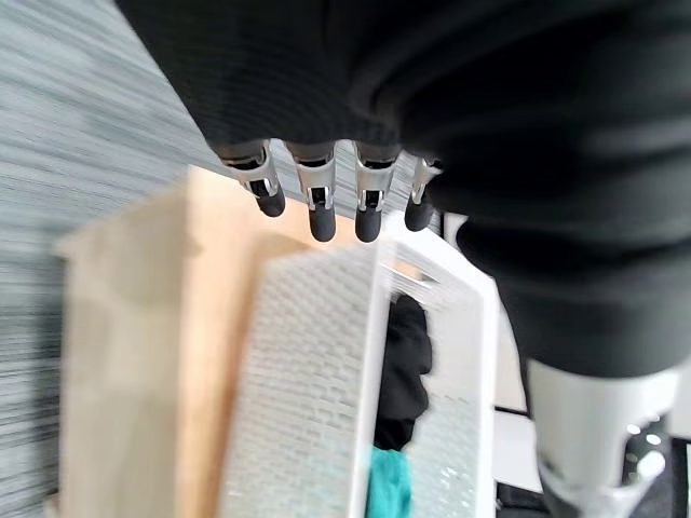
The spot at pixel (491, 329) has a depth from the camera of 38.2 centimeters.
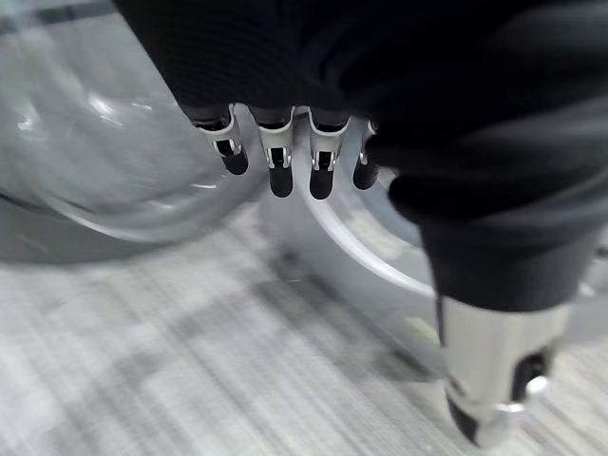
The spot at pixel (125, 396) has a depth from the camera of 49.3 centimeters.
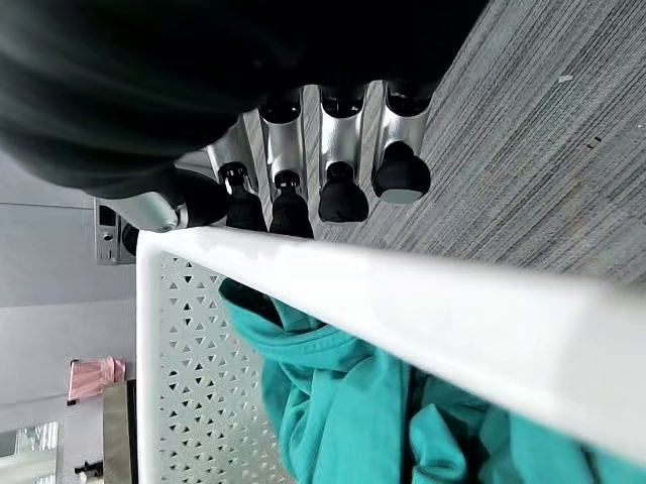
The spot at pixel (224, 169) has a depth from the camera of 10.7 centimeters.
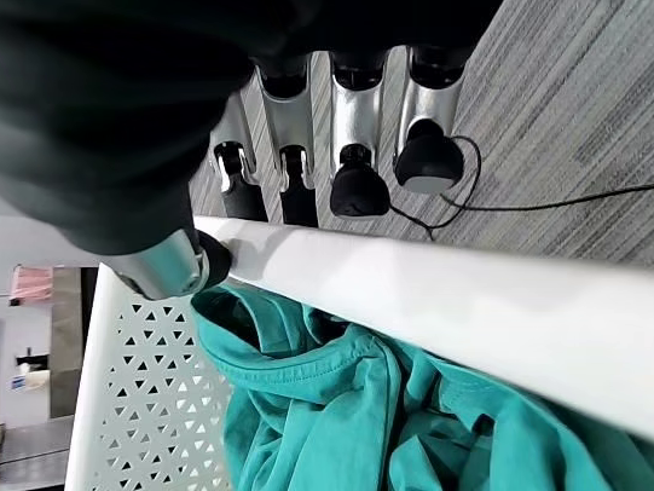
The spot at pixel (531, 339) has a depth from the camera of 5.2 centimeters.
